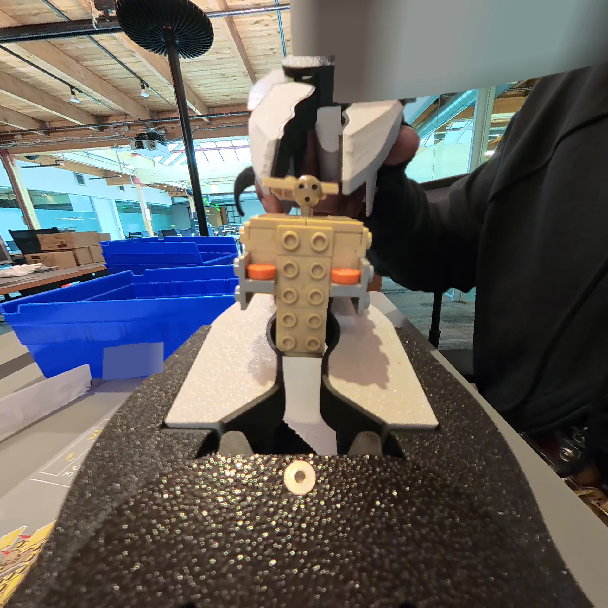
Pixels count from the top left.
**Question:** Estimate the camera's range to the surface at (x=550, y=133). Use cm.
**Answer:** 23.5 cm.

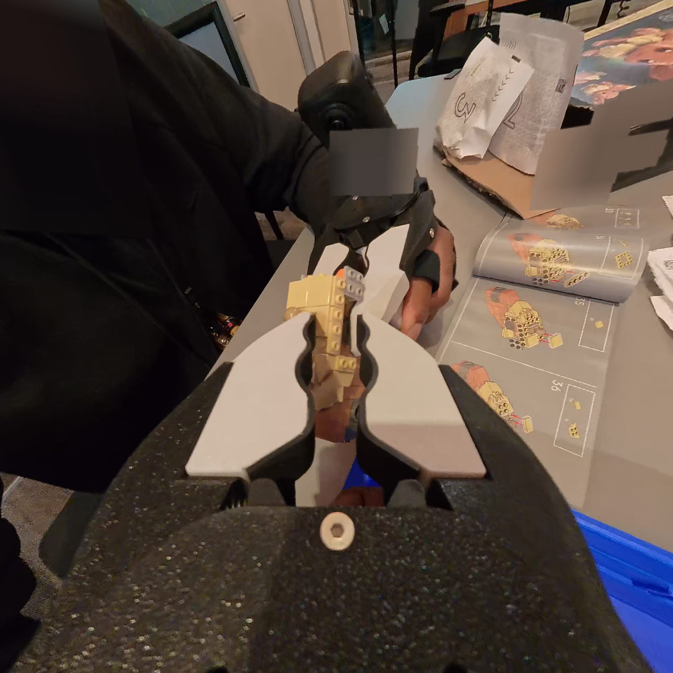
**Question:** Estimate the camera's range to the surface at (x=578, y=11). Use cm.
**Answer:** 258.2 cm.

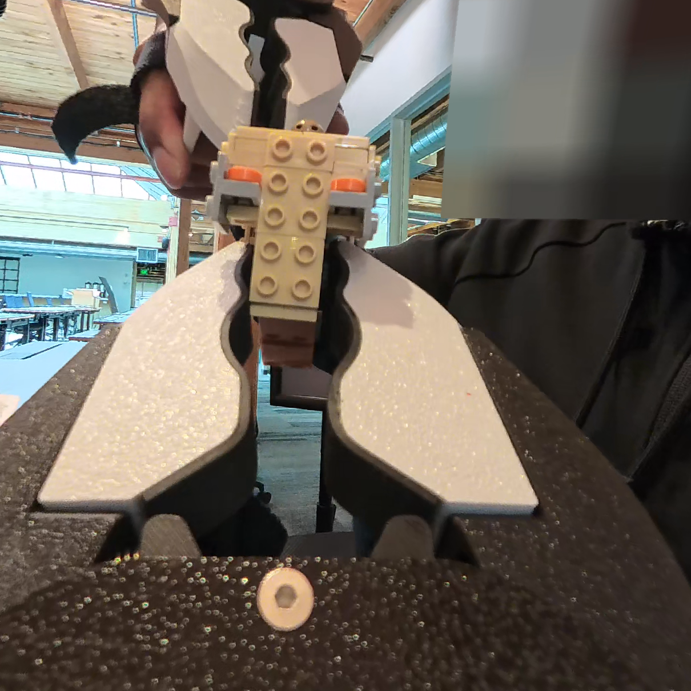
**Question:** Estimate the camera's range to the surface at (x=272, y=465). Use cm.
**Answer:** 236.5 cm.

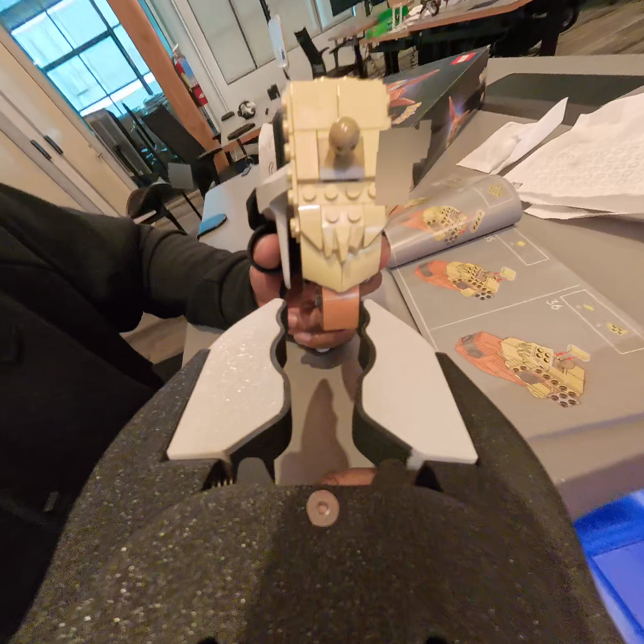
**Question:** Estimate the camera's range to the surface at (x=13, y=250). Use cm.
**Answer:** 23.3 cm.

